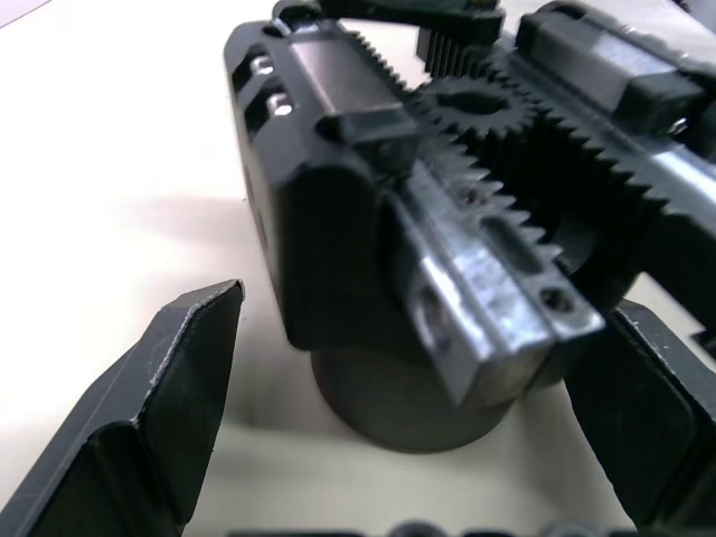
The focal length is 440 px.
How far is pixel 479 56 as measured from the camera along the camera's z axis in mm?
71

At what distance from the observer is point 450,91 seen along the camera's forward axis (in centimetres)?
5.9

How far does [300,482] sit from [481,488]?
3.4 cm

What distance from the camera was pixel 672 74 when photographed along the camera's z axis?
0.058 metres

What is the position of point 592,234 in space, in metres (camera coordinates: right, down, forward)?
(0.031, -0.004, 0.058)

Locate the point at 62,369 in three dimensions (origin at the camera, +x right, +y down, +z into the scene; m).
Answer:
(-0.066, 0.023, 0.097)

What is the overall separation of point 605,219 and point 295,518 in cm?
7.0

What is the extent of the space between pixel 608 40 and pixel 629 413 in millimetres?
57

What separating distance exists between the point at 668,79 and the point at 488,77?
0.078 ft

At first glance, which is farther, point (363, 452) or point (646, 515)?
point (363, 452)

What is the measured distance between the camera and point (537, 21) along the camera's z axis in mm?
69

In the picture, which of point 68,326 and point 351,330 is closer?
point 351,330

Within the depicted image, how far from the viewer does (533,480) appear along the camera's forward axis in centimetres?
8.4

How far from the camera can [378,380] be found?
0.075 meters

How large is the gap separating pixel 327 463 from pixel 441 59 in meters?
0.078

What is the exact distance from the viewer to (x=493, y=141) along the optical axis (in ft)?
0.182

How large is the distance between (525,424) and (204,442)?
6.4 cm

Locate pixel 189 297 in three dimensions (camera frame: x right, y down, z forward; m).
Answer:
(-0.032, 0.006, 0.083)

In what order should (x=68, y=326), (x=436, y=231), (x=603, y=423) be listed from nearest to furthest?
(x=436, y=231) → (x=603, y=423) → (x=68, y=326)

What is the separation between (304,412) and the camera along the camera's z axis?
0.309 ft

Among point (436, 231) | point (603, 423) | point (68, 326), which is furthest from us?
point (68, 326)

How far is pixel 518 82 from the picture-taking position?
66 mm

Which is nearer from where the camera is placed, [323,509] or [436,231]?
[436,231]
